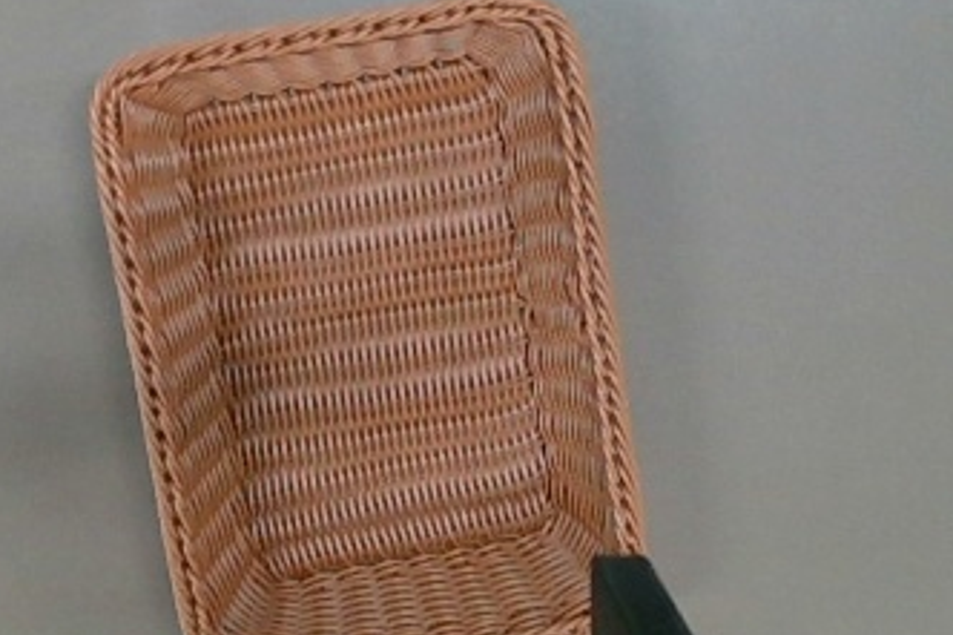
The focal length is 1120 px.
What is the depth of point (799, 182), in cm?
60.0
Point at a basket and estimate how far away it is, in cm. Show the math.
Position in the image: (354, 205)
Edges: (137, 383), (610, 305)
Span in the image = √((610 − 137)² + (383 − 305)²) = 479 px
True span ≈ 24.3 cm
Distance from the camera = focal length × true span ÷ span in the image = 1120 × 24.3 ÷ 479 = 56.8 cm
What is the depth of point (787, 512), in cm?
62.2
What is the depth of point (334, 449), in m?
0.624
